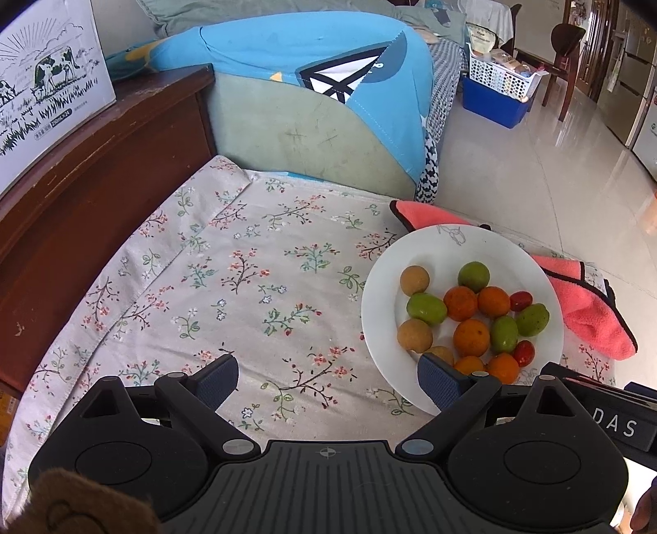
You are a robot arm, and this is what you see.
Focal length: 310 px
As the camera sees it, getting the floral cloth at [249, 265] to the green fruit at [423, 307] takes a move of 16.5 cm to the right, 3.9 cm down and 7.3 cm back.
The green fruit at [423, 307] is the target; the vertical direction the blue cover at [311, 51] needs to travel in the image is down.
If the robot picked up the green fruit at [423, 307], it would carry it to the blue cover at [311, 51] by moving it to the left in the frame.
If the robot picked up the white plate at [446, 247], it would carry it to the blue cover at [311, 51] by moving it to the left in the frame.
